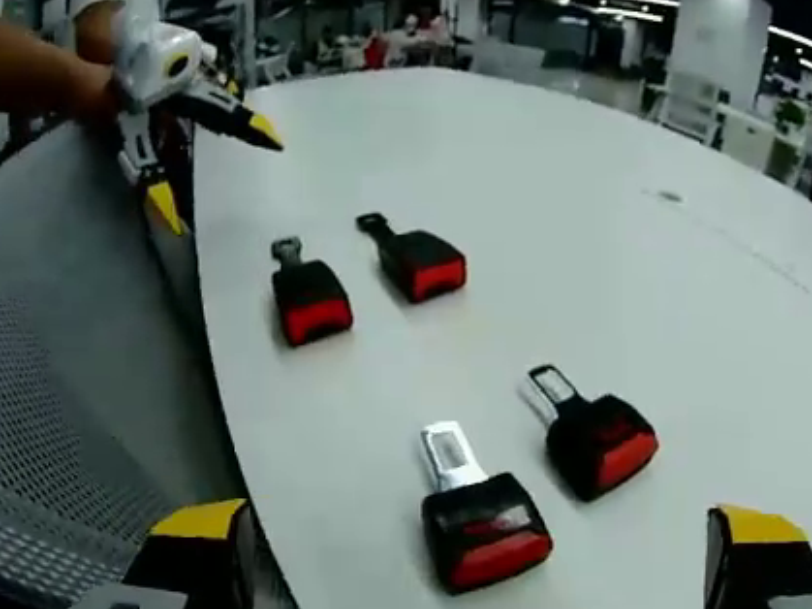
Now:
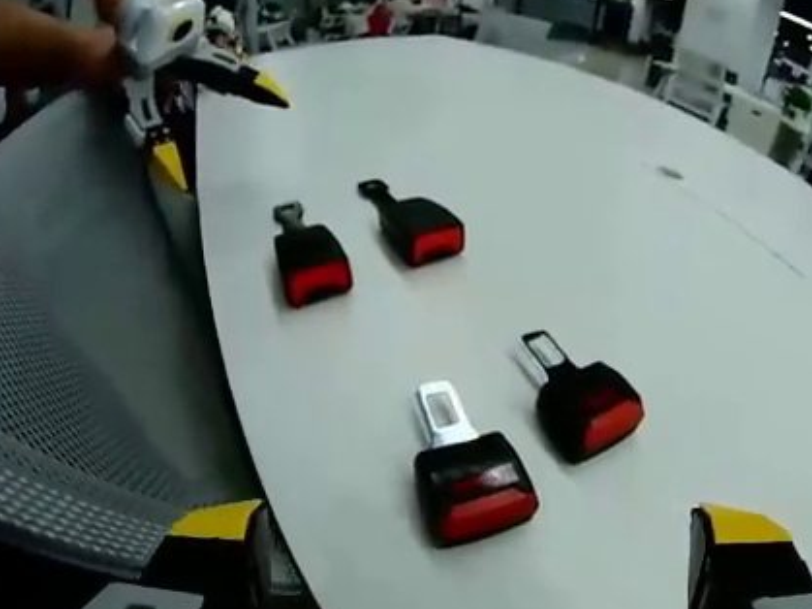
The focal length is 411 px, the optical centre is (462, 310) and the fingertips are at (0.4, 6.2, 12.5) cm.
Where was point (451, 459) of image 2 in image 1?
[460, 502]
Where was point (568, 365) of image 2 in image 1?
[578, 399]
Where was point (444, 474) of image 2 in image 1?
[453, 518]
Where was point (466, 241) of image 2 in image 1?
[467, 275]
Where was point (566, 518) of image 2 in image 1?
[582, 556]
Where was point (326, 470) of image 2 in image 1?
[331, 517]
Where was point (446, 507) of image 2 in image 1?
[457, 553]
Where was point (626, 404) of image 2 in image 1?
[639, 437]
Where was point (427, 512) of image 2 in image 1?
[437, 559]
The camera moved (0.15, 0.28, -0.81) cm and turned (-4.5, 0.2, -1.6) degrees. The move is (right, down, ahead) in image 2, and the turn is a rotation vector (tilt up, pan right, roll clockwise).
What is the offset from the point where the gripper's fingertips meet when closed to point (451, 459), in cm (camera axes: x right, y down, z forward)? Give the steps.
Same point in image 1: (460, 502)
Lens distortion: small
Corrected for the turn = (460, 502) rotated by (4.5, -0.2, 1.6) degrees = (454, 464)
Shift in y = 464 - 459 = 5 px, too small to triangulate
Estimated depth ≈ 19.0 cm
Right of the camera ≈ -0.5 cm
Down from the camera ≈ 7.2 cm
Offset = (right, down, depth) - fingertips = (-0.5, 7.2, 19.0) - (0.4, 6.2, 12.5) = (-0.9, 1.0, 6.5) cm
Between the fingers? no
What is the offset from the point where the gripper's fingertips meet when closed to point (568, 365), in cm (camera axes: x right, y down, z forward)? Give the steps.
Same point in image 1: (578, 399)
Lens distortion: small
Corrected for the turn = (578, 399) rotated by (4.5, -0.2, 1.6) degrees = (573, 369)
Shift in x = 573 - 568 = 5 px, too small to triangulate
Estimated depth ≈ 24.9 cm
Right of the camera ≈ 6.6 cm
Down from the camera ≈ 3.4 cm
Offset = (right, down, depth) - fingertips = (6.6, 3.4, 24.9) - (0.4, 6.2, 12.5) = (6.2, -2.8, 12.4) cm
Between the fingers? no
